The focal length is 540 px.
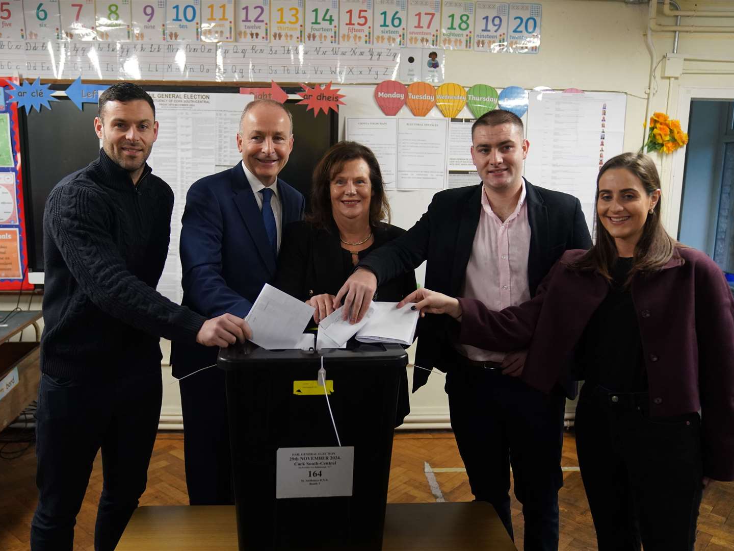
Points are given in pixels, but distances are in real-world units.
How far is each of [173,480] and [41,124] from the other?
1951mm

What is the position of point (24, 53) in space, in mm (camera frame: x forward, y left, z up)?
(2782, 1787, 1157)

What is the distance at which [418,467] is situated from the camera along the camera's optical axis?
9.12 feet

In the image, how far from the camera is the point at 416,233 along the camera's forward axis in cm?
165

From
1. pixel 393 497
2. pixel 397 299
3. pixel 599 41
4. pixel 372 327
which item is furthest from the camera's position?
pixel 599 41

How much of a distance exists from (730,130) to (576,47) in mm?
2129

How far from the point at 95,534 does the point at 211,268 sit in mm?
978

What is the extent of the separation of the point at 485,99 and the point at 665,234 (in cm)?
186

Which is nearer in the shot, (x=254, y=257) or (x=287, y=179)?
(x=254, y=257)

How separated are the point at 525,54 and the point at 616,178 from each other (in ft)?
6.42

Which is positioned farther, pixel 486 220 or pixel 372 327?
pixel 486 220

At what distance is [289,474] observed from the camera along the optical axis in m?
1.02

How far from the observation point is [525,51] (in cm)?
298

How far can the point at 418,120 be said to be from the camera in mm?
2968

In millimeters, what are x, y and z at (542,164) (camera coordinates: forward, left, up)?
(3076, -980, 622)

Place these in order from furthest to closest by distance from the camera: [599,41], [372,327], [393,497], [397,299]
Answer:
[599,41], [393,497], [397,299], [372,327]

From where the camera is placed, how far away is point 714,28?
2996 millimetres

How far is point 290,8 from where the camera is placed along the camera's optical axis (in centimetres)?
284

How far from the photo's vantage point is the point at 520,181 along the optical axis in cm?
161

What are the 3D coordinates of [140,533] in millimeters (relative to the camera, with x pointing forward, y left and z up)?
(1118, 472, -536)

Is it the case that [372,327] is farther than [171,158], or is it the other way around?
[171,158]

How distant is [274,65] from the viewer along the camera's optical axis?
287 centimetres

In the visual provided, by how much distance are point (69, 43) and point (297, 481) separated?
2782 mm
